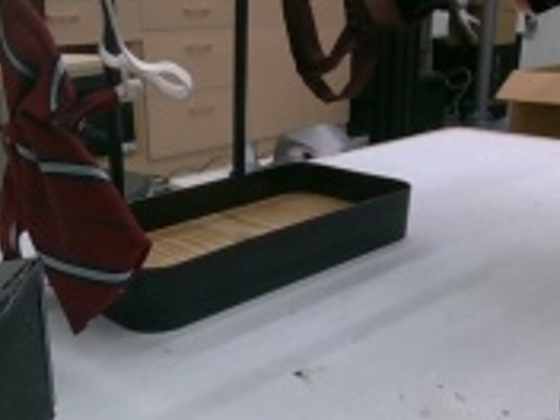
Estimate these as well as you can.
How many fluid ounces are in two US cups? Two US cups contain 16 US fluid ounces.
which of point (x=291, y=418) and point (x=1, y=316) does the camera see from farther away point (x=291, y=418)
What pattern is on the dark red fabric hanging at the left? Diagonal light grey stripes
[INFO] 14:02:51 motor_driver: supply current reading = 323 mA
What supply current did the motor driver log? The motor driver logged a supply current of 323 mA.
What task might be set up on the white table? Possibly hanging or placing neckties
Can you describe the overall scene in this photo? A shallow dark container with a wood-look base sits on a white table, with dark red striped fabric hanging beside it at the left. Dark upright poles and another hanging strip of fabric are behind it. In the background there are beige drawers and part of a cardboard box.
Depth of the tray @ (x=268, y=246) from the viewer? 33.2 cm
